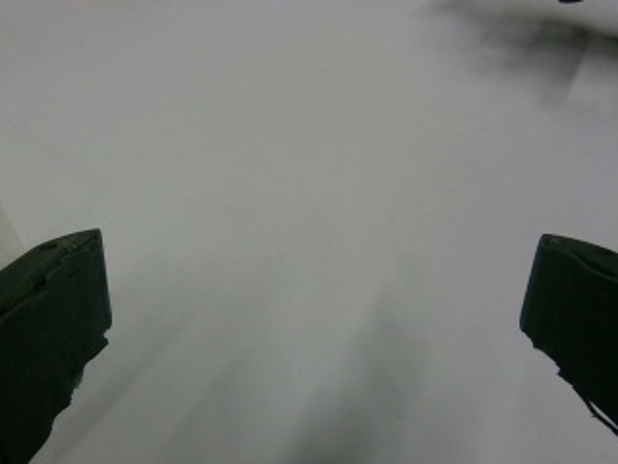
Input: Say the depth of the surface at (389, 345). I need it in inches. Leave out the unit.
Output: 6.0
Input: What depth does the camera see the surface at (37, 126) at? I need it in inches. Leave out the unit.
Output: 7.3
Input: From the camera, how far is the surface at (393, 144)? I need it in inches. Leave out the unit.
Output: 9.0
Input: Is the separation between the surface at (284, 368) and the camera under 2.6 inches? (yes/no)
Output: no
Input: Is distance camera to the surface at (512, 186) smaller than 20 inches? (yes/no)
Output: yes
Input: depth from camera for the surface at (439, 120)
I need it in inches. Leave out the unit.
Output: 9.9
